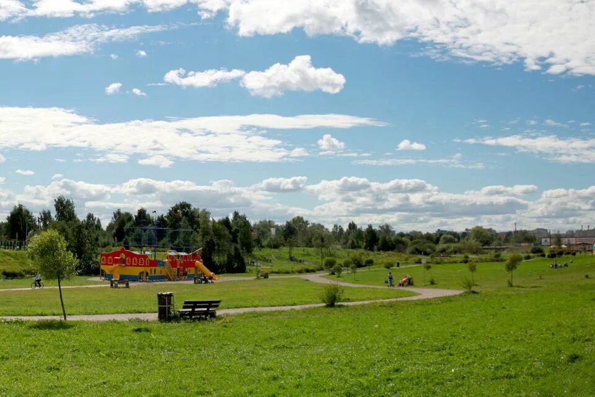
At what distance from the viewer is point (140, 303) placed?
34.8 m

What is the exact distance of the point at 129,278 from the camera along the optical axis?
78.9 meters

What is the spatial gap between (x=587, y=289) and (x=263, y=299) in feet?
69.3

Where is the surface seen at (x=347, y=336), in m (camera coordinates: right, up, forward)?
(1.69, -4.66, 19.38)

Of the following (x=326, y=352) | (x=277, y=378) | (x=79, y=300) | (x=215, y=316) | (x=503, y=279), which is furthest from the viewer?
(x=503, y=279)

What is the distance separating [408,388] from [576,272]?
191ft

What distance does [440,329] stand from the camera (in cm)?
1998

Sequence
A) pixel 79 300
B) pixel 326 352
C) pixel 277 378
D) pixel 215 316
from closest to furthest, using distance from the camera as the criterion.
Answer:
1. pixel 277 378
2. pixel 326 352
3. pixel 215 316
4. pixel 79 300

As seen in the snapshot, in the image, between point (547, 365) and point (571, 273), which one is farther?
point (571, 273)

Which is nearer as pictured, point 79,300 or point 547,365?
point 547,365

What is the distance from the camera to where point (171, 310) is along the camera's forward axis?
24875 mm

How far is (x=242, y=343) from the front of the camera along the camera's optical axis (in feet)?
60.3

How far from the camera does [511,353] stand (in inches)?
623

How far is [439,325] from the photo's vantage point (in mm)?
21047

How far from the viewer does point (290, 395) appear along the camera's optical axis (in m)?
12.4

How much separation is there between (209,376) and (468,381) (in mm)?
6198

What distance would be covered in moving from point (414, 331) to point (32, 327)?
13642mm

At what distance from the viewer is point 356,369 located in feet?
47.3

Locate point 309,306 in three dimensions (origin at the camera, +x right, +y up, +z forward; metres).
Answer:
(0.68, -6.05, 32.06)

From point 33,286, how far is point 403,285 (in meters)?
35.3

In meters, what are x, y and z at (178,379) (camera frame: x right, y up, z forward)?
(-2.81, -4.28, 13.52)

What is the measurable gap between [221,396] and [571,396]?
7.75 meters

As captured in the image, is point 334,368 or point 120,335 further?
point 120,335
